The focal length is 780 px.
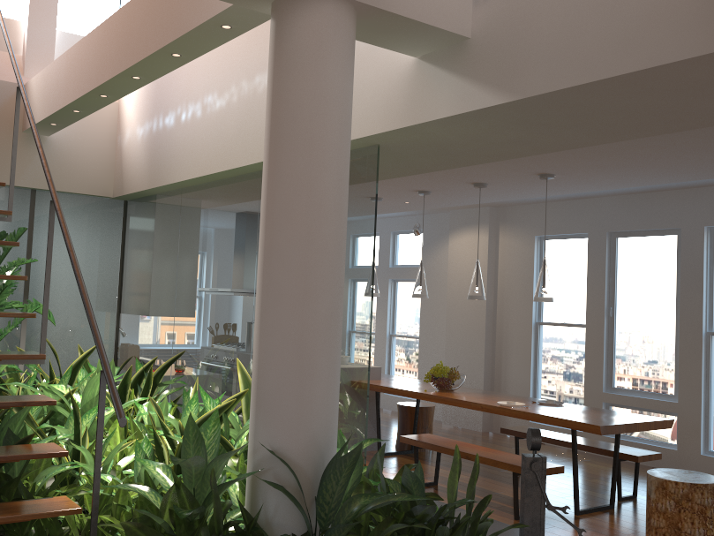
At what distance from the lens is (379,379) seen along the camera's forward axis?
791 centimetres

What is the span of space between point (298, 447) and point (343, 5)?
161 centimetres

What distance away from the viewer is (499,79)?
3.09m

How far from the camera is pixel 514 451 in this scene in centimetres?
817

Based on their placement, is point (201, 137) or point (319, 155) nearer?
point (319, 155)

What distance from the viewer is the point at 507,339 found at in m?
9.28

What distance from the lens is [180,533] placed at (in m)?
2.72

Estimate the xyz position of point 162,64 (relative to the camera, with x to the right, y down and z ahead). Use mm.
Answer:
(-1053, -1106, 4224)

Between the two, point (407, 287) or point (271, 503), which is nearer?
point (271, 503)

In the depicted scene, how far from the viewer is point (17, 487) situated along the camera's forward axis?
3069 mm

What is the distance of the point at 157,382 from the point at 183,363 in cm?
43

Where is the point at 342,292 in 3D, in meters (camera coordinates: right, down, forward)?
(-0.05, 0.09, 2.91)

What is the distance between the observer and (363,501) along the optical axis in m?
2.88

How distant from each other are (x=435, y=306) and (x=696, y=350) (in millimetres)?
3673

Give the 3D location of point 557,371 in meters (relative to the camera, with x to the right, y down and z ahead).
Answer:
(2.24, 1.15, 8.76)

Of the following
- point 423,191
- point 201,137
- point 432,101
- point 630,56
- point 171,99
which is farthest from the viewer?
point 423,191

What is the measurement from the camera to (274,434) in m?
2.76

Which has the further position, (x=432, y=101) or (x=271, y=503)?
(x=432, y=101)

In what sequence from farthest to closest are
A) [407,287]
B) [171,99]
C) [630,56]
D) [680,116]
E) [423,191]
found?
[407,287] → [423,191] → [171,99] → [680,116] → [630,56]

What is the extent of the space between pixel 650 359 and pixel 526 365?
1547 mm

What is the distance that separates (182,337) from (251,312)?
1.04 m

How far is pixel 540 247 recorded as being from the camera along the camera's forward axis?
357 inches

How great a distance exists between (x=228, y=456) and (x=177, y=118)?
352cm
